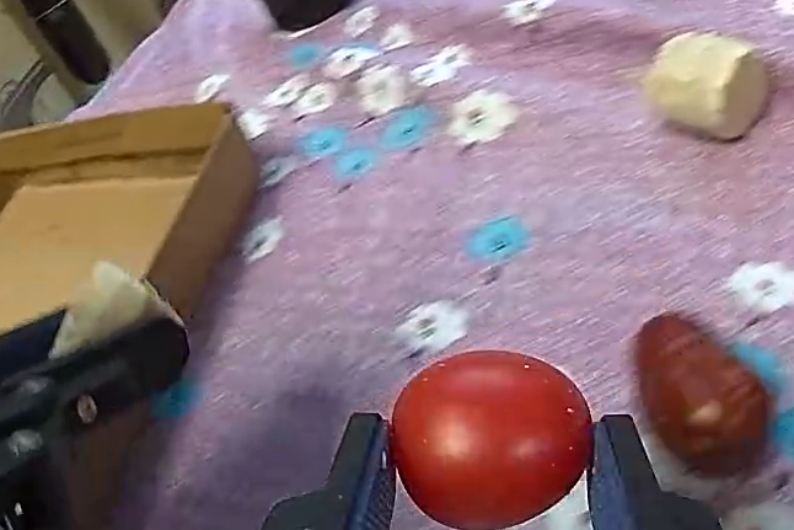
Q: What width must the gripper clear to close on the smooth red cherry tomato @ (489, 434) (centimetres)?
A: about 3.0cm
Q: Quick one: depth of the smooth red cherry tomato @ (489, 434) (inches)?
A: about 4.3in
